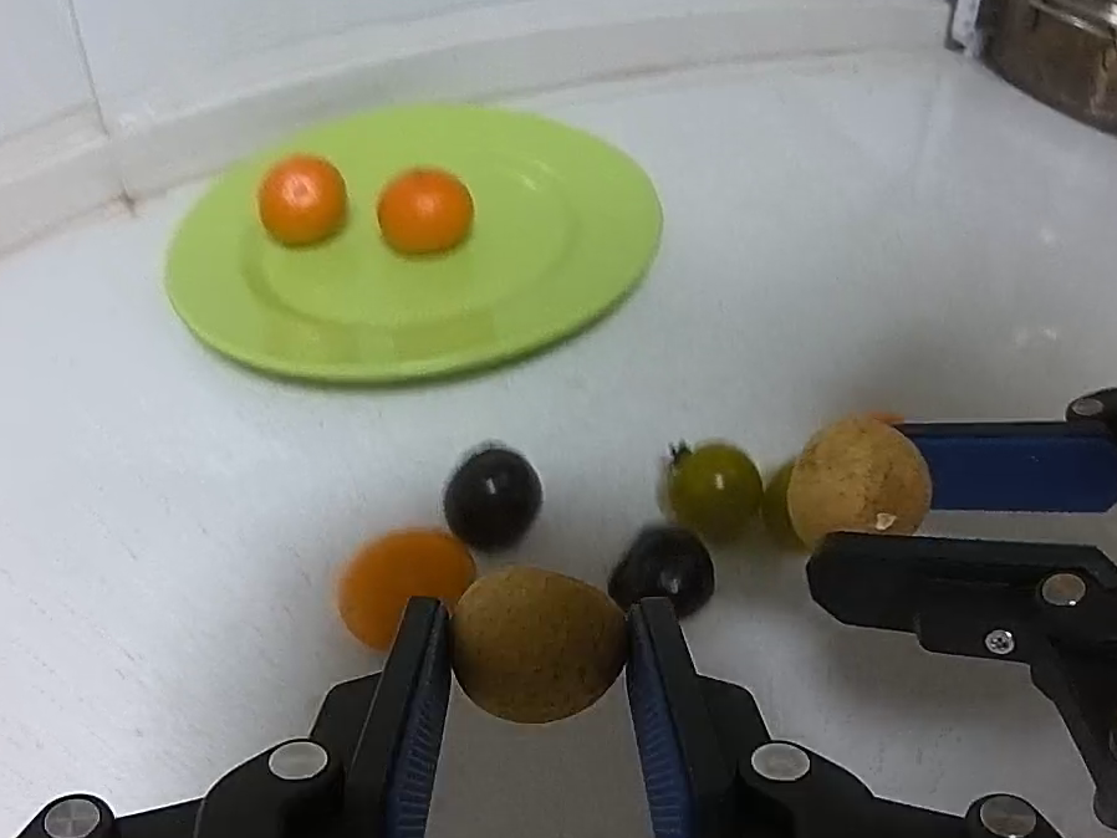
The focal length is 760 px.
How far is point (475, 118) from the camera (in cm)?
38.4
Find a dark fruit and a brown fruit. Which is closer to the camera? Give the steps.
Dark fruit: at (494, 486), depth ≈ 20.8 cm
Brown fruit: at (542, 644), depth ≈ 10.8 cm
Comparison: 10.8 < 20.8
Closer: brown fruit
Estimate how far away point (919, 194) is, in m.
0.377
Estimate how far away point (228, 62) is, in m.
0.369
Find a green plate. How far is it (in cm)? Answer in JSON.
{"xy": [570, 218], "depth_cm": 33.1}
